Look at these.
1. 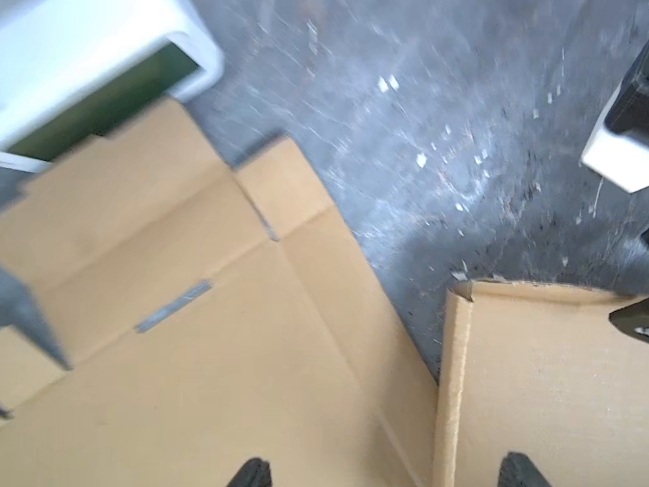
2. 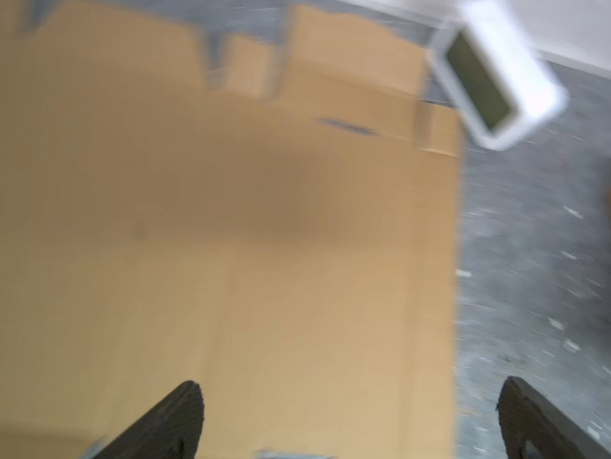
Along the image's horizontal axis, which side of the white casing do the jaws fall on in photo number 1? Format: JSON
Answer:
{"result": "right"}
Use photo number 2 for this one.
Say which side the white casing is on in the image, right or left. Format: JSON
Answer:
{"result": "right"}
